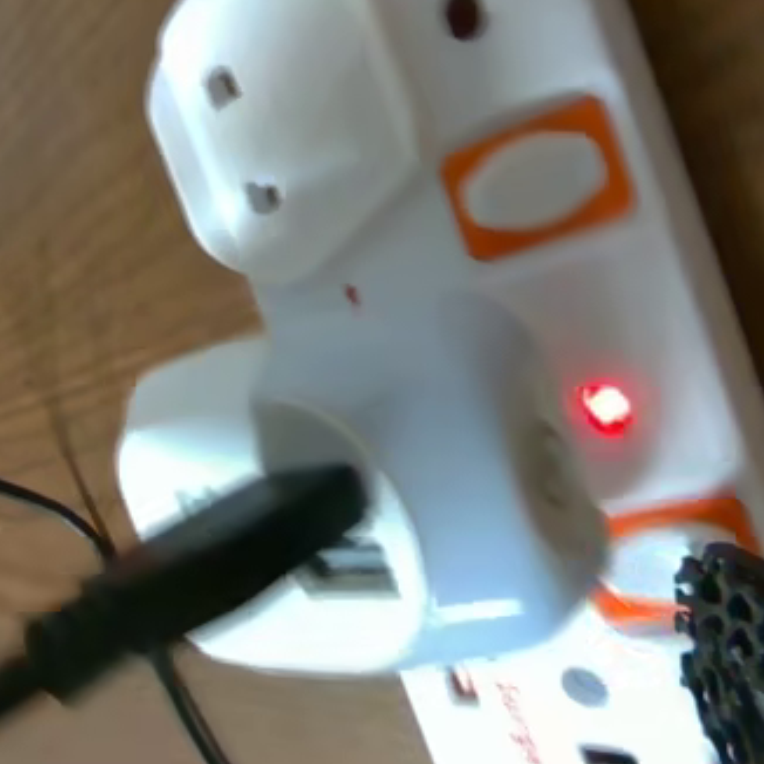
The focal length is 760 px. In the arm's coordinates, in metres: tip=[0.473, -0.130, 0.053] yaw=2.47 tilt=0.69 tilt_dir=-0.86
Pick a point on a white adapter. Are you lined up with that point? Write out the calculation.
White adapter: pixel (404, 500)
Where the gripper would land, going straight down: (299, 615)
Error right in the image: about 0.015 m
Error up in the image: about 0.022 m
Image right, in the arm's axes = (cos(yaw), sin(yaw)) = (cos(2.47), sin(2.47)) = (-0.783, 0.622)
Image up, in the arm's axes = (-sin(yaw), cos(yaw)) = (-0.622, -0.783)
Move = error right * image right + error up * image up = 0.015 * (-0.783, 0.622) + 0.022 * (-0.622, -0.783) = (-0.025, -0.008) m
Goal = tip + move = (0.473, -0.130) + (-0.025, -0.008) = (0.448, -0.138) m
Distance to move = sqrt((-0.025)^2 + (-0.008)^2) = 0.026 m
Lined up (within 0.02 m)? 0.026 >= 0.02, so no
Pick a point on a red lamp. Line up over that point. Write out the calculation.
Red lamp: pixel (603, 406)
Where the gripper would land, going straight down: (299, 615)
Error right in the image: about 0.024 m
Error up in the image: about 0.024 m
Image right, in the arm's axes = (cos(yaw), sin(yaw)) = (cos(2.47), sin(2.47)) = (-0.783, 0.622)
Image up, in the arm's axes = (-sin(yaw), cos(yaw)) = (-0.622, -0.783)
Move = error right * image right + error up * image up = 0.024 * (-0.783, 0.622) + 0.024 * (-0.622, -0.783) = (-0.034, -0.004) m
Goal = tip + move = (0.473, -0.130) + (-0.034, -0.004) = (0.439, -0.134) m
Distance to move = sqrt((-0.034)^2 + (-0.004)^2) = 0.034 m
Lined up before moving (within 0.02 m)? 0.034 >= 0.02, so no
